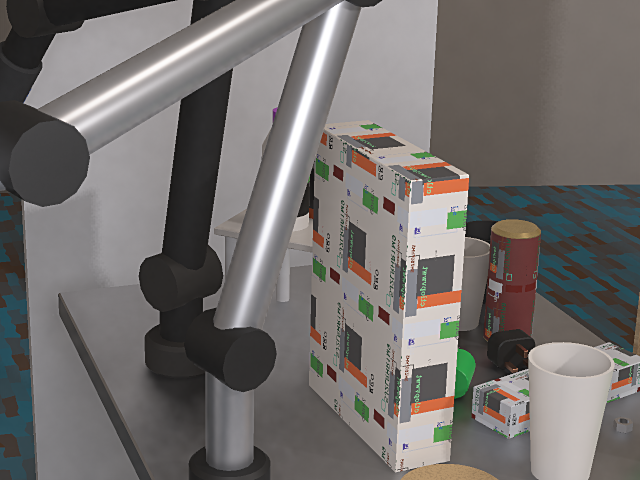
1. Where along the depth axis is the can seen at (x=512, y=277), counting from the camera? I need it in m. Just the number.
1.42
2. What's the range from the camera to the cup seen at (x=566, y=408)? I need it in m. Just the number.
1.14
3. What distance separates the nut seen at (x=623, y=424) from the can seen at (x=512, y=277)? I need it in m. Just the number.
0.22
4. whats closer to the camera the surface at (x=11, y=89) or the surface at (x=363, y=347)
surface at (x=363, y=347)
